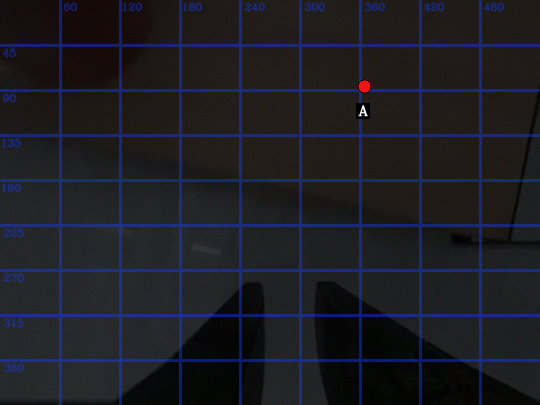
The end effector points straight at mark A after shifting 5 cm right and 4 cm up.
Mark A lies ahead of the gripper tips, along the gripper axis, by 15 cm.
